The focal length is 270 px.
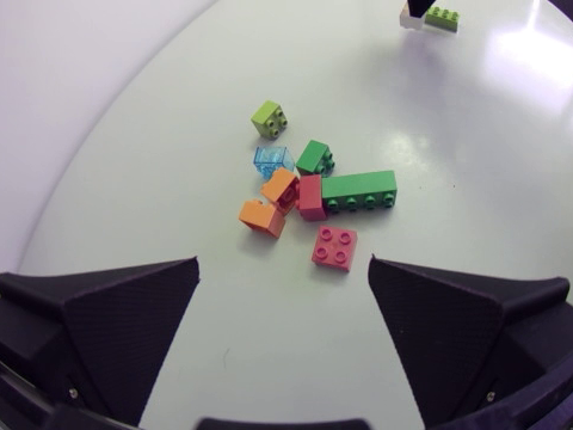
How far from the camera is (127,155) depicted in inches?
15.19

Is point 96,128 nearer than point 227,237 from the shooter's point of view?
No

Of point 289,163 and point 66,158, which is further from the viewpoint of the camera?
point 66,158

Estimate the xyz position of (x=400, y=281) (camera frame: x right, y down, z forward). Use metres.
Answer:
(0.041, 0.024, 0.090)

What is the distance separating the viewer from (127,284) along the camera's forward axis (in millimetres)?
64

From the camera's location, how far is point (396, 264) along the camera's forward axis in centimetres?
9.6

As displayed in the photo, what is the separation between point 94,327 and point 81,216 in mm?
450

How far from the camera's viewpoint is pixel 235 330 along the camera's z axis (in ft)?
0.774

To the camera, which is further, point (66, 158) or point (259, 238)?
point (66, 158)

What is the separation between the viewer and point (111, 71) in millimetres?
460

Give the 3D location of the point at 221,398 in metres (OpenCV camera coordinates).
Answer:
(-0.061, 0.179, 0.214)

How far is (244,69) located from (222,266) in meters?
0.294

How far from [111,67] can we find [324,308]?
63.9cm

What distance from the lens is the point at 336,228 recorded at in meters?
0.224

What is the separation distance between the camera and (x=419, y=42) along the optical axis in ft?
0.963

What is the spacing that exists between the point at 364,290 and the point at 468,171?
0.153 m

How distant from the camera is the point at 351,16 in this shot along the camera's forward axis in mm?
354

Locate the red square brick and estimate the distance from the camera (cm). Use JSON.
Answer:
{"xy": [337, 249], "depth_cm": 21.7}
